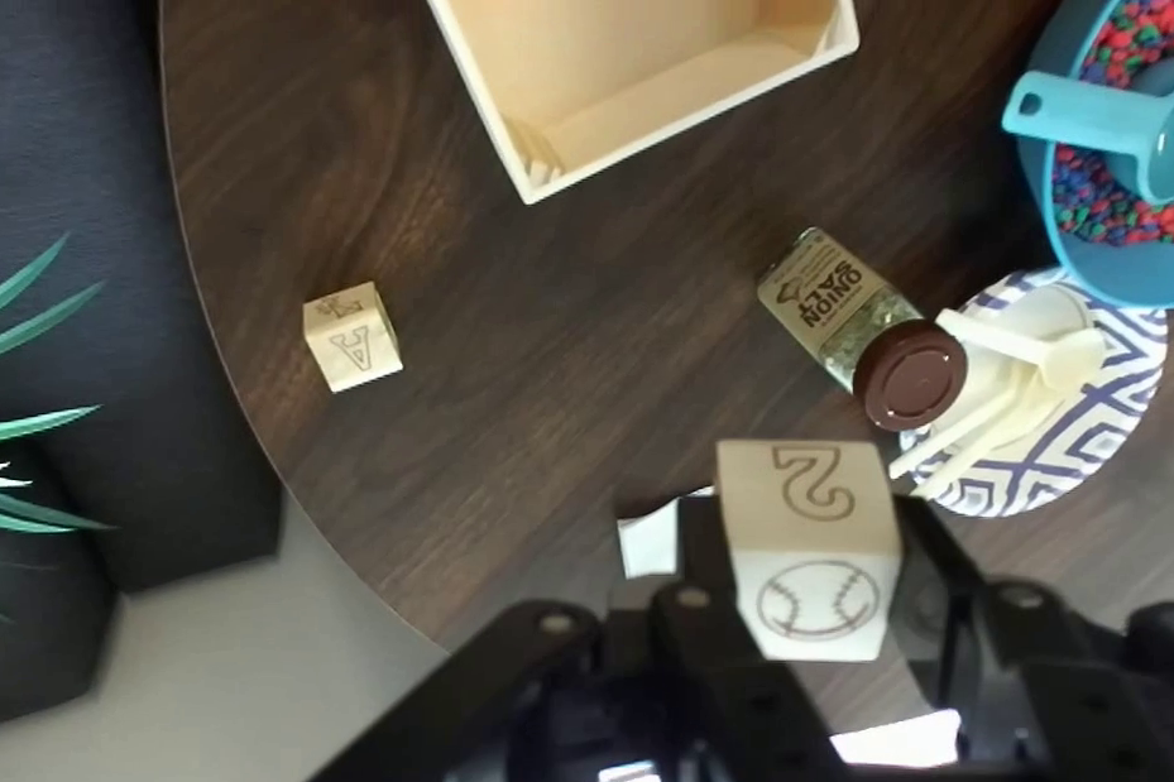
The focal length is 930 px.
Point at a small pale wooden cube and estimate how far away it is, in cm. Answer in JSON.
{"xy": [813, 550], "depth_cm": 14.9}
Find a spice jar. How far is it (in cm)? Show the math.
Position in the image: (865, 330)
Opposite edges: (828, 371), (900, 293)
Size in pixels = √((900 − 828)² + (371 − 293)²) = 106 px
Actual size ≈ 4.2 cm
Distance from the camera = focal length × actual size / size in pixels = 930 × 4.2 / 106 = 36.8 cm
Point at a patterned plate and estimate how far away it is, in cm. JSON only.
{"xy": [1092, 417], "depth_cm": 49.6}
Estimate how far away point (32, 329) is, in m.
0.865
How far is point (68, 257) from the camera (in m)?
0.936
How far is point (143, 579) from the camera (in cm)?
119.3
